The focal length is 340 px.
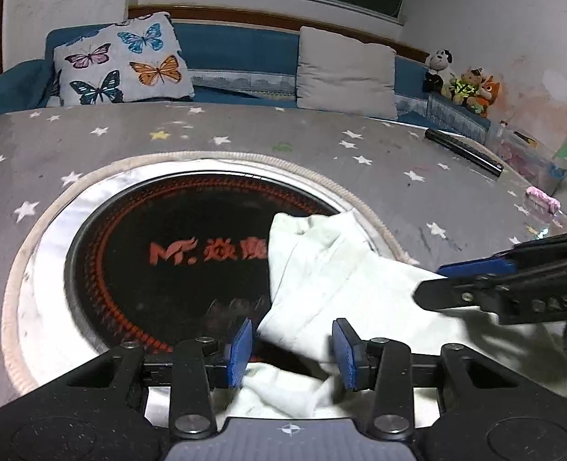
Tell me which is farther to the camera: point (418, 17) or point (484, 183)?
point (418, 17)

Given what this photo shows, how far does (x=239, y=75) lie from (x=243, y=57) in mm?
102

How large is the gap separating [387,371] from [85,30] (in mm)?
1905

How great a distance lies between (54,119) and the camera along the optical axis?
0.389 m

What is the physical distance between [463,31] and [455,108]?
24.77 inches

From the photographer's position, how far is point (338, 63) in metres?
1.636

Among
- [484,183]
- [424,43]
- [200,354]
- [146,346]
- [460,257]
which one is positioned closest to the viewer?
[200,354]

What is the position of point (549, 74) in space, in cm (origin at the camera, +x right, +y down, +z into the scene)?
(136.4, -82.8, 122.3)

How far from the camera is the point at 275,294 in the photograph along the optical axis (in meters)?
0.212

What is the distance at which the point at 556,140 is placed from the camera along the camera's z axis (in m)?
1.265

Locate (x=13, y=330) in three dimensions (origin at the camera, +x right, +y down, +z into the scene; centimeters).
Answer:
(-16.2, 5.7, 14.9)

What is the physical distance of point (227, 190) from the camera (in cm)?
31.4

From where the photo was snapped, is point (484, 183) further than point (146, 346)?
Yes

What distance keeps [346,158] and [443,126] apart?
1.728 m

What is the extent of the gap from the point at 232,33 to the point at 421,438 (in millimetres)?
1830

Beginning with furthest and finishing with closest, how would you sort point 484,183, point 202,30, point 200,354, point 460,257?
point 202,30, point 484,183, point 460,257, point 200,354

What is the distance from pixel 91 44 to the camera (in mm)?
1189

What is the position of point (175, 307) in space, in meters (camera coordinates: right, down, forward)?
(-0.066, 0.046, 0.197)

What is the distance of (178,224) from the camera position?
0.263 meters

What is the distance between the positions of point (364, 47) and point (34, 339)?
1.923 meters

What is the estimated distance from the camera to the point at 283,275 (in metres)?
0.220

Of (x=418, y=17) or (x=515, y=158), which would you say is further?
(x=418, y=17)

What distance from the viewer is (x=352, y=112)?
1.698 meters
